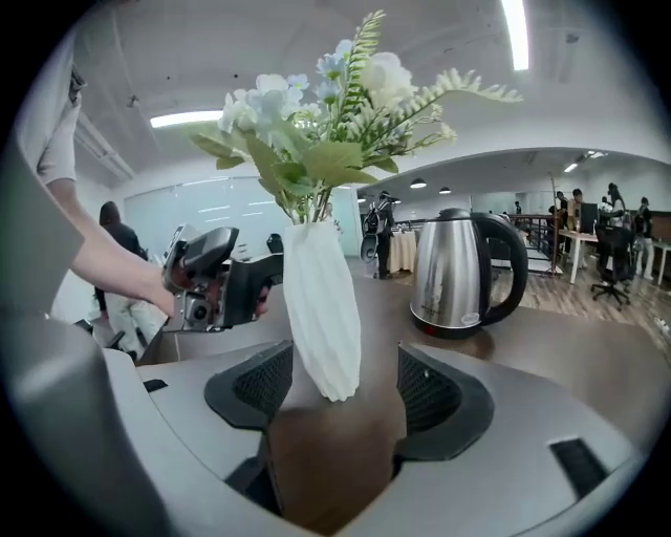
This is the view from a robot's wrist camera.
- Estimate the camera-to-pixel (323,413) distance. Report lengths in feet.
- Roughly 0.5 feet.
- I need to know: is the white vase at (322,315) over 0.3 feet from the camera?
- Yes.
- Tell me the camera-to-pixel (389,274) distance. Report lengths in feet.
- 8.8 feet from the camera.
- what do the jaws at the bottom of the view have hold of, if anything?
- nothing looks gripped yet, the open jaws are just on either side of the white vase.
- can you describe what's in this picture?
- a gripper's two dark jaws reach over a brown table toward a white vase of flowers, with a shiny metal kettle beside it and people in a big open room behind.
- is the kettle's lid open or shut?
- it's shut
